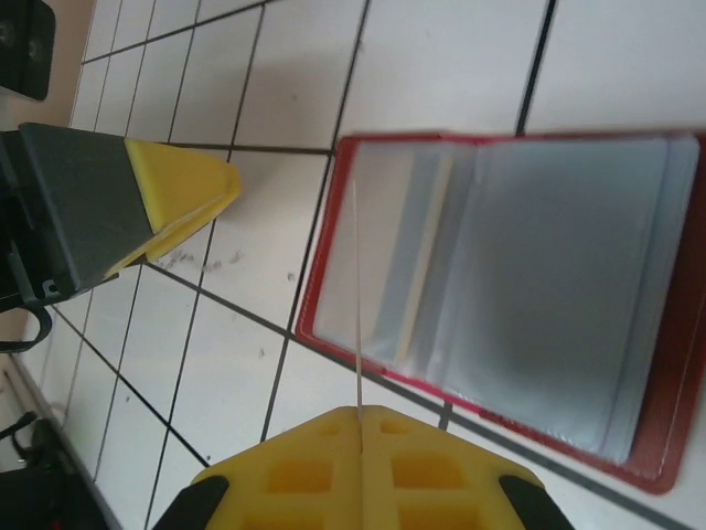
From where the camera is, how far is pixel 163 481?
30.2 cm

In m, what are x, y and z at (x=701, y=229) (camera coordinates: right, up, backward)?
(0.098, 0.011, -0.122)

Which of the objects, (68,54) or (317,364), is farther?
(68,54)

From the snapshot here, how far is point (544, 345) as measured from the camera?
141 mm

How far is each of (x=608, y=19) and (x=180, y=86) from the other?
12.70 inches

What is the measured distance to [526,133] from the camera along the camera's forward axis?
0.16 m

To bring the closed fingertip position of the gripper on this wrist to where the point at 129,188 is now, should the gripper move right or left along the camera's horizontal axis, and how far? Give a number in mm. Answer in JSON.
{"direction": "left", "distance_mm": 83}

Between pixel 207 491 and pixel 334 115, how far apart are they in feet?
0.68

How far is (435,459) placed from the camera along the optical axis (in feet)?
0.23

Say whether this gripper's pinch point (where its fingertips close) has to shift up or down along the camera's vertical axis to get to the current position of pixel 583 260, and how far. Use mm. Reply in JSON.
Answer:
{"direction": "up", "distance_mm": 37}

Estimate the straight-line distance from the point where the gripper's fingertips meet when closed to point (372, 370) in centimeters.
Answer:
10.1

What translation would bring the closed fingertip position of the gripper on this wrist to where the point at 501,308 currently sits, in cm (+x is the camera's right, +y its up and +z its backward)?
(5.0, 2.1, -5.9)

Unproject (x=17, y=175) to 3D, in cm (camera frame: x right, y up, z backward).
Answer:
(-11.8, 3.3, -15.2)

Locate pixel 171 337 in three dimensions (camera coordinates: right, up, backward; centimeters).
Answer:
(-13.3, -5.0, -32.0)

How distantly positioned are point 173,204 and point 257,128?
0.433ft

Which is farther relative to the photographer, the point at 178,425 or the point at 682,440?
the point at 178,425

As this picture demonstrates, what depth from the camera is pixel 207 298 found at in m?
0.29

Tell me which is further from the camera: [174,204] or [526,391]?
[174,204]

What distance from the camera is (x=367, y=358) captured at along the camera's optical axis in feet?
0.62

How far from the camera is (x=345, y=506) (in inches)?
2.23

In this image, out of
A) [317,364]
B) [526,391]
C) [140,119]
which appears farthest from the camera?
[140,119]

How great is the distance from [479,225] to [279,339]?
0.426 feet

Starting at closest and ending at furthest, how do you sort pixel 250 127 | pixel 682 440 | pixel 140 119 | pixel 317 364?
1. pixel 682 440
2. pixel 317 364
3. pixel 250 127
4. pixel 140 119

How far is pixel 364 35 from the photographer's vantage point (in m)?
0.23

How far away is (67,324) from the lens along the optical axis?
0.47 metres

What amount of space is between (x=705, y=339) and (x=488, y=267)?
0.213 ft
